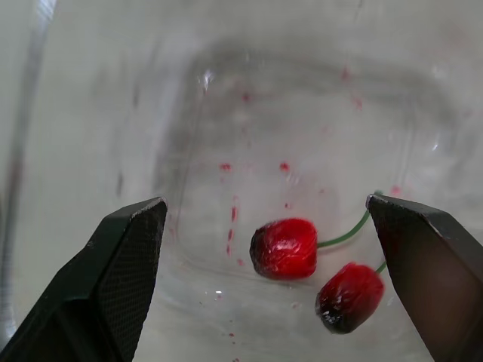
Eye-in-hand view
object width the cherries - 28 mm.
